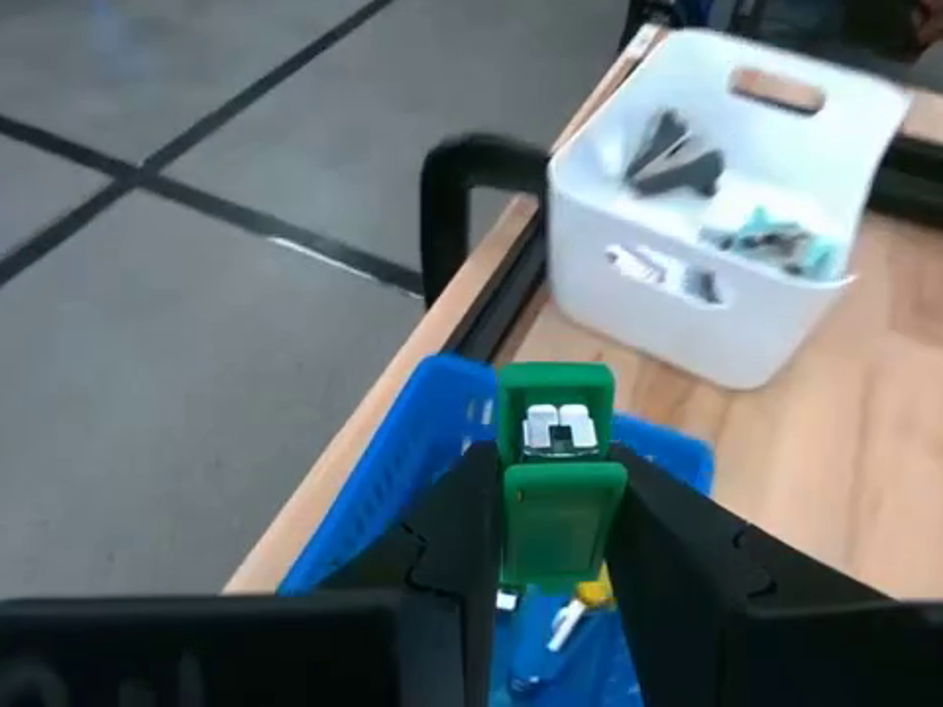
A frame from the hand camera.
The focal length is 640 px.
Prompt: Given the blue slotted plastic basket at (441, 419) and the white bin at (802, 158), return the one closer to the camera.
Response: blue slotted plastic basket

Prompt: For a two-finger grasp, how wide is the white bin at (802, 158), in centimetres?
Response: 14.7

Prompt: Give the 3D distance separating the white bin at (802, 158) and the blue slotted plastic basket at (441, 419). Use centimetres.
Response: 28.3

